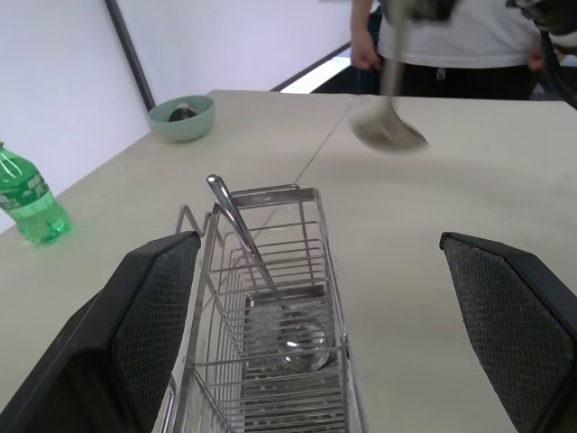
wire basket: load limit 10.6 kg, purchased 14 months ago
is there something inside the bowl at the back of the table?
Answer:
yes, there's something dark inside it.
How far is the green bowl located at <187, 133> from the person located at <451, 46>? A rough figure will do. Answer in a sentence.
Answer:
The green bowl located at <187, 133> and the person located at <451, 46> sit about 0.65 m from each other.
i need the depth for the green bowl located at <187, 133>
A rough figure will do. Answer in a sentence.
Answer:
The estimated depth of the green bowl located at <187, 133> from the camera is 0.68 m.
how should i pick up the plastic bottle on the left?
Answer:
grip it gently around the middle so the thin plastic doesn't get crushed.
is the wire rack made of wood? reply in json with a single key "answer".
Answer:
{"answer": "no"}
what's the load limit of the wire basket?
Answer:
10.6 kg
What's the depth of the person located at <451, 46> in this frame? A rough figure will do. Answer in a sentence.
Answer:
The person located at <451, 46> lies at roughly 0.84 m from the camera.
